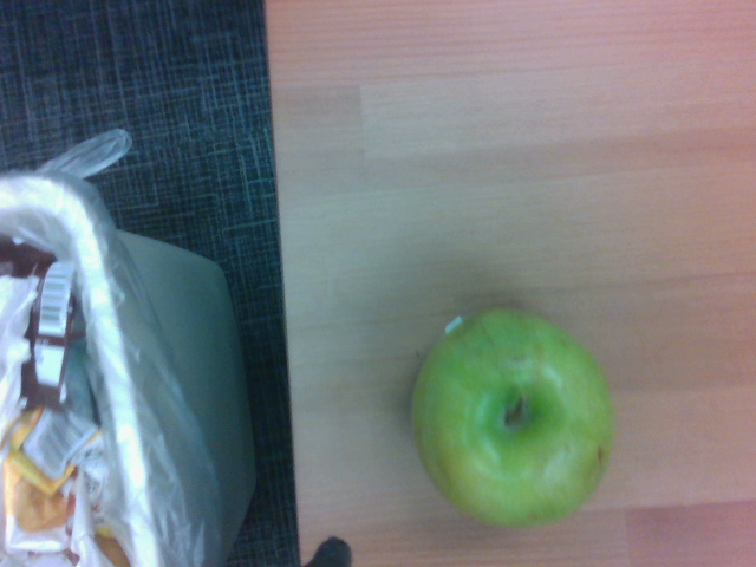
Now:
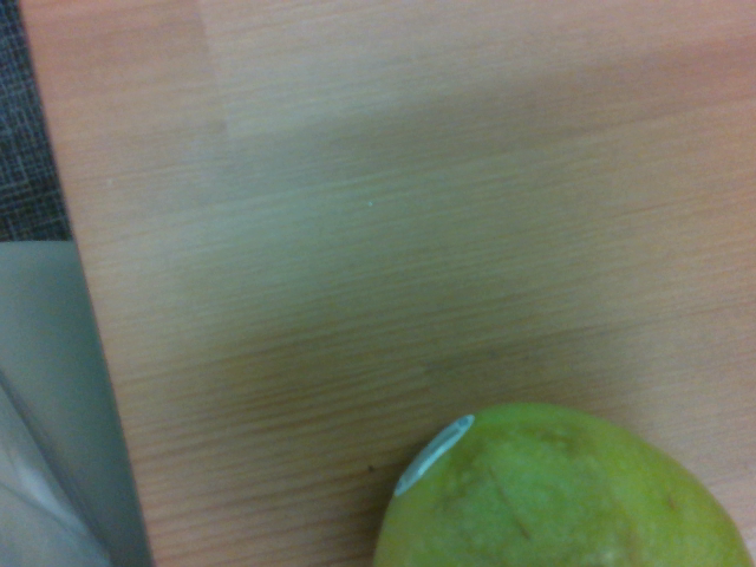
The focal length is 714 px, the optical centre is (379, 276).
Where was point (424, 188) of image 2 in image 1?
[464, 195]
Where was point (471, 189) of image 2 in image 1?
[490, 199]
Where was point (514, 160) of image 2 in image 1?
[515, 186]
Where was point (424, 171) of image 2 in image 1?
[465, 187]
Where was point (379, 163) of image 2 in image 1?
[442, 179]
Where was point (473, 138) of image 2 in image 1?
[493, 172]
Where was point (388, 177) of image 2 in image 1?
[445, 187]
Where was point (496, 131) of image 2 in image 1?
[507, 170]
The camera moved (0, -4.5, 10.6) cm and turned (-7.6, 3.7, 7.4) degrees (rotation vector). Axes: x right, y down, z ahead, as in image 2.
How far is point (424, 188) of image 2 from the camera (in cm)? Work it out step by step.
In image 1: (464, 195)
Lens distortion: small
Corrected for the turn = (464, 195) rotated by (7.6, -3.7, -7.4) degrees = (402, 90)
Shift in y = 90 − 188 = -98 px
Pixels from centre = 90 − 276 = -186 px
Depth = (focal length × move down − pixels from centre × move ahead) ÷ shift = (714 × (-4.5) − (-186) × 10.6) ÷ (-98) = (-3213 − (-1971.6)) ÷ (-98) = -1241.4 ÷ (-98) = 12.7 cm
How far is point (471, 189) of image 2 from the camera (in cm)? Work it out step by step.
In image 1: (490, 199)
Lens distortion: small
Corrected for the turn = (490, 199) rotated by (7.6, -3.7, -7.4) degrees = (428, 91)
Shift in y = 91 − 189 = -98 px
Pixels from centre = 91 − 276 = -185 px
Depth = (focal length × move down − pixels from centre × move ahead) ÷ shift = (714 × (-4.5) − (-185) × 10.6) ÷ (-98) = (-3213 − (-1961)) ÷ (-98) = -1252 ÷ (-98) = 12.8 cm
